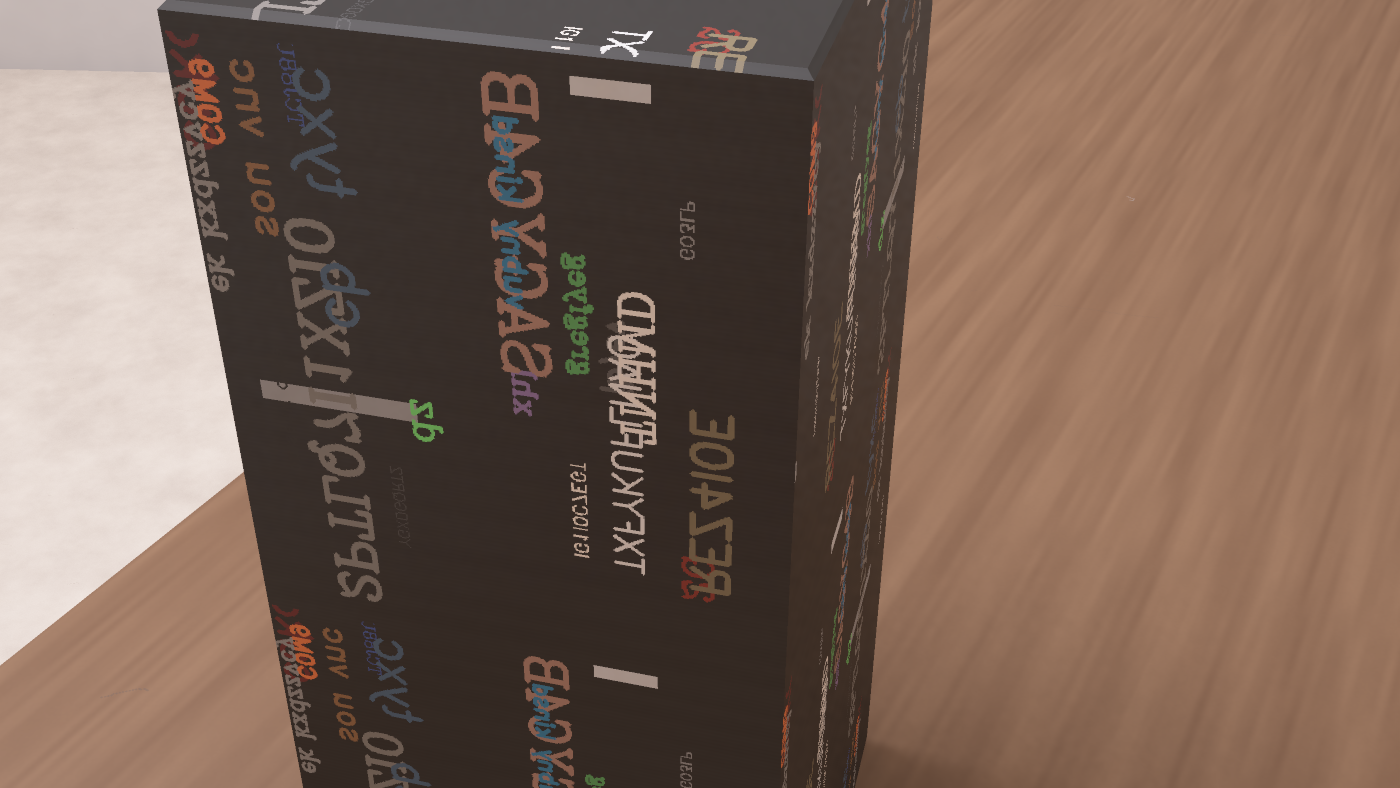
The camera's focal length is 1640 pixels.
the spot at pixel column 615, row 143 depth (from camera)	15.6 cm.
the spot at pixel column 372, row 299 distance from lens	17.3 cm.
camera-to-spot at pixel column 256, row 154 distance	16.7 cm.
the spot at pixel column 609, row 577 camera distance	18.6 cm.
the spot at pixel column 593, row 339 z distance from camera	16.9 cm.
